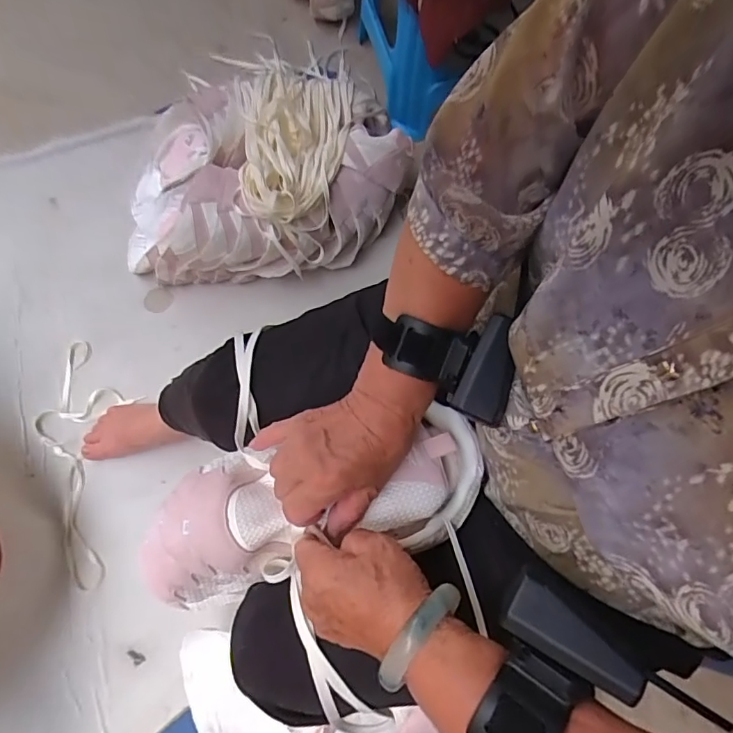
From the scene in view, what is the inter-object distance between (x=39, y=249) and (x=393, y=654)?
2.961 ft

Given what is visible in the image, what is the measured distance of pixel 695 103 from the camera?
17.6 centimetres

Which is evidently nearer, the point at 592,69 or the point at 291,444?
the point at 592,69

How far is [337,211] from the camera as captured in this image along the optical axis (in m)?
0.767

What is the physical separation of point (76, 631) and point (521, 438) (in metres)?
0.727

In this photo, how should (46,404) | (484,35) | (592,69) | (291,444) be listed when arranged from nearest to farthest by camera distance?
(592,69) → (291,444) → (46,404) → (484,35)

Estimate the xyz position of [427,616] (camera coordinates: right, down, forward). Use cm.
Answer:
(3.3, 13.6, 27.1)

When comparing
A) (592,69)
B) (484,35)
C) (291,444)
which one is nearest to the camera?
(592,69)

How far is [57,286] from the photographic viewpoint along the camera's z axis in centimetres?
84.6

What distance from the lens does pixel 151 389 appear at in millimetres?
838

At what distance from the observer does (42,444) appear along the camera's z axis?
79.1 cm

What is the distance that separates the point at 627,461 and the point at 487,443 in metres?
0.139

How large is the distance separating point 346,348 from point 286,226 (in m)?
0.388

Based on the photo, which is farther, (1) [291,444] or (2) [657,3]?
(1) [291,444]

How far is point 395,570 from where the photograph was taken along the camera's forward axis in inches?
11.51

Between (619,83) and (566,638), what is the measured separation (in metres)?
0.264

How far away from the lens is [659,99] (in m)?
0.206

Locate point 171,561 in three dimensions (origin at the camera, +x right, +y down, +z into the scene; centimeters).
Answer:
(-15.1, 15.1, 38.5)

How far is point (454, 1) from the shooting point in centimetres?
67.7

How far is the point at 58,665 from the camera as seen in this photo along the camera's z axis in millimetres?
689

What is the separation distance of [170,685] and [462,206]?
2.581 feet

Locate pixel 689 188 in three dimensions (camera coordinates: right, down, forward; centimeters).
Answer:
(12.5, -6.9, 19.2)
